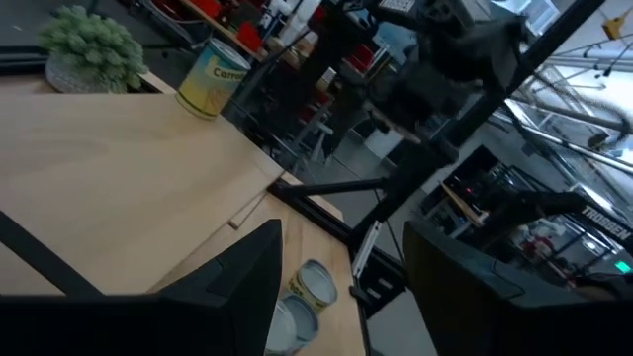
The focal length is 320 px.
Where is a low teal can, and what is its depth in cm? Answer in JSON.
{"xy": [221, 68], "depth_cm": 43.5}
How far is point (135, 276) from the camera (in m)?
0.213
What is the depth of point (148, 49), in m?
3.243
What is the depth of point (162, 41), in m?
3.380
